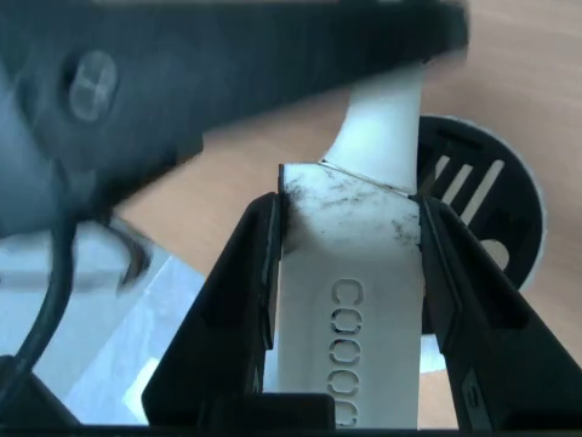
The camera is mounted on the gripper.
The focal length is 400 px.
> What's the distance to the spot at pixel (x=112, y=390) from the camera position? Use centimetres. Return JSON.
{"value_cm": 146.7}
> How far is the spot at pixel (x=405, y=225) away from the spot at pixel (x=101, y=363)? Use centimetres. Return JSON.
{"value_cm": 167.4}
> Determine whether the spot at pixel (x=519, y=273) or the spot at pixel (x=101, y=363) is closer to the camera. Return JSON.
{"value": "spot at pixel (x=519, y=273)"}
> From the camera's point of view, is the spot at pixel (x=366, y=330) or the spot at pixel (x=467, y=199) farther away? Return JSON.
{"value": "spot at pixel (x=467, y=199)"}
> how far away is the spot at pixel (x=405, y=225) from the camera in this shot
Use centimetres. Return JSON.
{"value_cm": 12.9}
